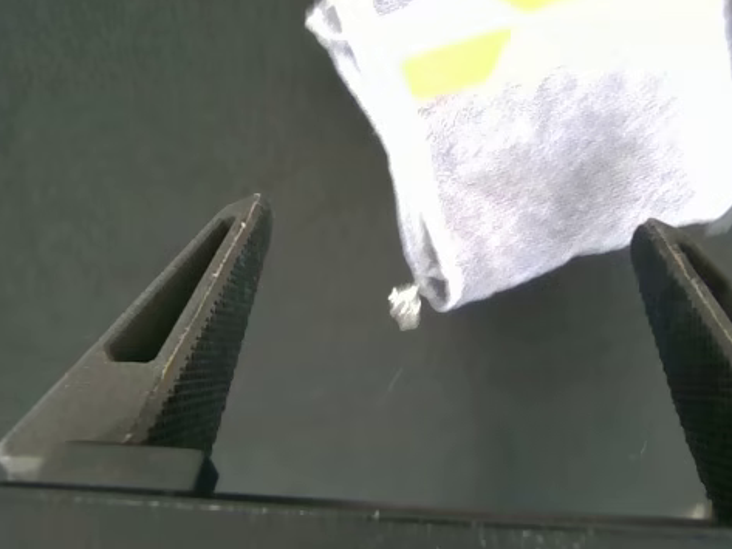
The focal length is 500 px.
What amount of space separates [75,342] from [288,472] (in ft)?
0.525

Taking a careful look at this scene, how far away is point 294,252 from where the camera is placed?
0.307 m

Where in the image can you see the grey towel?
(567, 150)

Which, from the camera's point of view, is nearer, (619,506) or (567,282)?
(567,282)

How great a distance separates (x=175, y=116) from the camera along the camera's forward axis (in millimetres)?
292

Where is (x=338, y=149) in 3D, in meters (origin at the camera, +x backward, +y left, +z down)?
(-0.292, 0.015, -0.073)

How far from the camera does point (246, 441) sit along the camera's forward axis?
1.110 ft

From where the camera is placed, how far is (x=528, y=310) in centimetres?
31.0

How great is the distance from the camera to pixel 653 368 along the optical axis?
31.6 centimetres

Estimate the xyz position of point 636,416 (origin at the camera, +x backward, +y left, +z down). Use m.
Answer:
(-0.324, -0.184, 0.096)

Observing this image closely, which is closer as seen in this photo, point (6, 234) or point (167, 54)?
point (167, 54)

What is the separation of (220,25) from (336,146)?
90mm

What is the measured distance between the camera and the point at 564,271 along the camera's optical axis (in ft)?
0.994

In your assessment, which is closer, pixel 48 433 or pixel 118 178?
pixel 48 433

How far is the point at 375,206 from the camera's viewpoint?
0.980 feet

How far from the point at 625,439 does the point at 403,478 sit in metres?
0.155

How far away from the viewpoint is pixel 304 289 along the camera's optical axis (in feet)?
1.025

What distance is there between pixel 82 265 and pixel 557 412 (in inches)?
12.42
